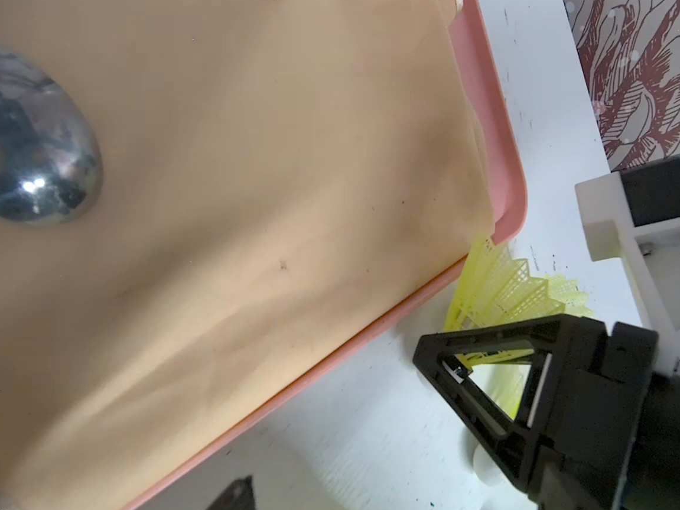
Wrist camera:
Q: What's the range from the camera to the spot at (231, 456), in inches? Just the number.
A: 6.3
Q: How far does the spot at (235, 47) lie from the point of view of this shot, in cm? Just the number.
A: 16.6
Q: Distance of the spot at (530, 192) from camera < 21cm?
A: Nope.
